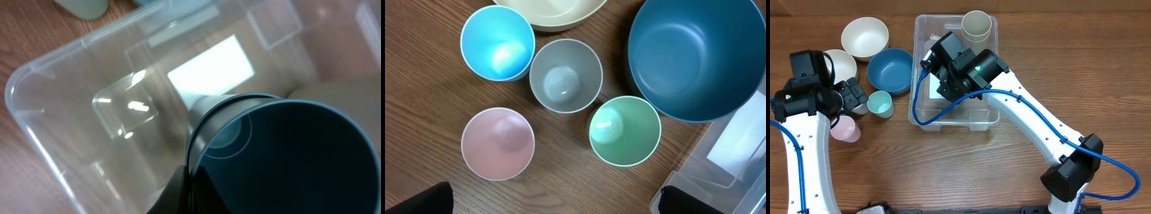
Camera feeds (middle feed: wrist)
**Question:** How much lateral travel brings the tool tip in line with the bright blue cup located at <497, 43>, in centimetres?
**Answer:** 8.2cm left.

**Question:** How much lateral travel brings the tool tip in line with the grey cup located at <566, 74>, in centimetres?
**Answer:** 1.1cm right.

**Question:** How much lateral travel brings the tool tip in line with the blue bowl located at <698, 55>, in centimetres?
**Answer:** 20.5cm right.

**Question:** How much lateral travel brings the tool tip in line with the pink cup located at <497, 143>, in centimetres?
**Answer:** 8.4cm left.

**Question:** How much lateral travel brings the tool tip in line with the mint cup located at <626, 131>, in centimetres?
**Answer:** 9.5cm right.

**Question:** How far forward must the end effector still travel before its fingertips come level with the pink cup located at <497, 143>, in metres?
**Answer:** 0.176m.

